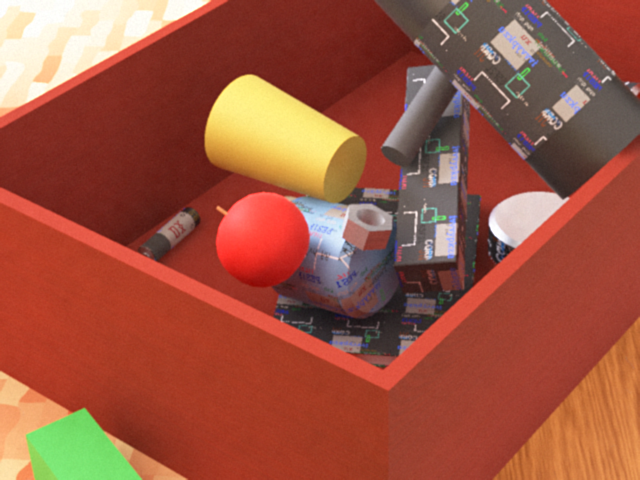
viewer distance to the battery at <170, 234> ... 1131 mm
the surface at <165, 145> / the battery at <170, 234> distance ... 75 mm
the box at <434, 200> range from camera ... 1008 mm
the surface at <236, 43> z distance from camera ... 1171 mm
